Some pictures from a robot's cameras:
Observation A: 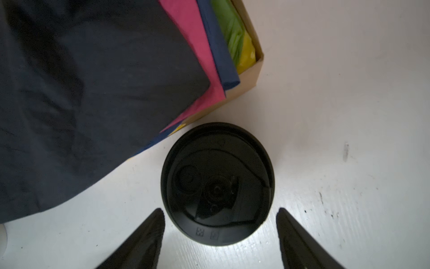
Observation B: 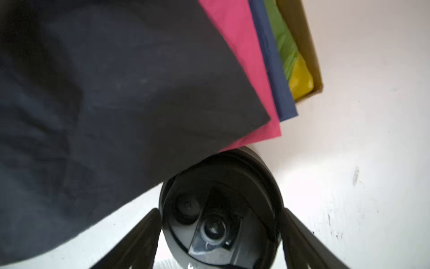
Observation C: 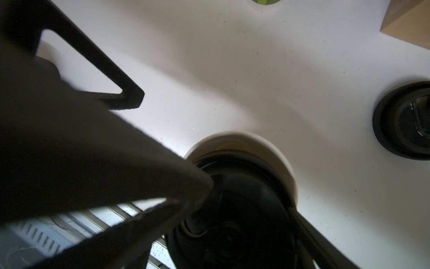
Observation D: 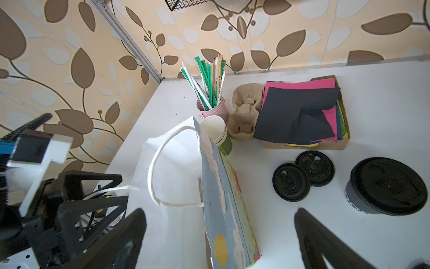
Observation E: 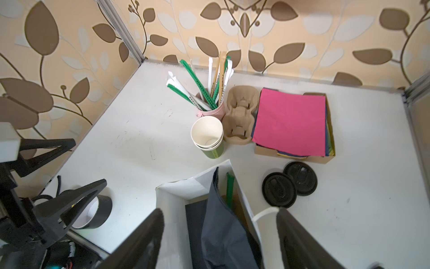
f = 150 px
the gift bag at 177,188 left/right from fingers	Left 64 millimetres
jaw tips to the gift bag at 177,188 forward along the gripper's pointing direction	108 millimetres
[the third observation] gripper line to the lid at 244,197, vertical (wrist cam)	Up 19 millimetres
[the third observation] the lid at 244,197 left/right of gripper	Right
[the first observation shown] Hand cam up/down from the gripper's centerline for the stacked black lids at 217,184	Up
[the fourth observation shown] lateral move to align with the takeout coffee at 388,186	Right 272 millimetres
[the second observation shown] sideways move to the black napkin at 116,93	Left 44 millimetres
